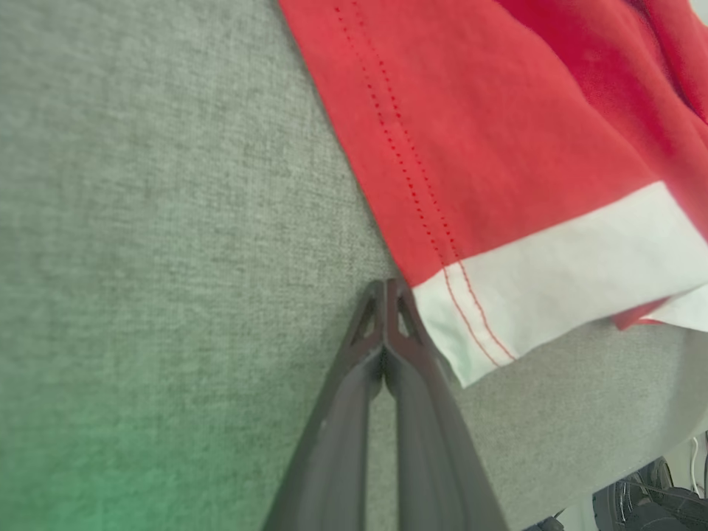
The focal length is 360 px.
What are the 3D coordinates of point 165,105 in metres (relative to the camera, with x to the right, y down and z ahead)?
(-0.040, -0.034, 0.080)

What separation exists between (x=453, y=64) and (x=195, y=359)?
99 mm

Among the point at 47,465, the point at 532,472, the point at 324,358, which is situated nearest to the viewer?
the point at 47,465

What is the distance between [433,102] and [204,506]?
114 mm

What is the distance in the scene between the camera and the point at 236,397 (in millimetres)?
81

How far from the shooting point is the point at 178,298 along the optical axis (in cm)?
7.7

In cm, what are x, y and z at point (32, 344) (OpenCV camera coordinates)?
(-5.8, 1.4, 6.5)

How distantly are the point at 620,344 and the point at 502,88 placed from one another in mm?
151

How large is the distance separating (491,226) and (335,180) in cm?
4.6

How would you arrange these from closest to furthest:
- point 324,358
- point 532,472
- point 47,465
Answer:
point 47,465, point 324,358, point 532,472

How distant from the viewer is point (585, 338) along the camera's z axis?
15.5 cm

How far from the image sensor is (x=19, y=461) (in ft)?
0.206

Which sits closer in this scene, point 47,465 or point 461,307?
point 47,465

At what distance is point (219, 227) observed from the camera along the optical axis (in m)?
0.082

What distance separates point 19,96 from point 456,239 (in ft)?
0.329

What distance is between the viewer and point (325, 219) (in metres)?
0.095

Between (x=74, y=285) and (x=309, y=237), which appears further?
(x=309, y=237)

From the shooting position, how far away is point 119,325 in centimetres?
7.2

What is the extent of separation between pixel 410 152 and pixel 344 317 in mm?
49

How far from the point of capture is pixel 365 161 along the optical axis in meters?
0.099

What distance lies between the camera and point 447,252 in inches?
4.00

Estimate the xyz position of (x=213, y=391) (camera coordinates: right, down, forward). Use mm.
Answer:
(-31, 28, 79)
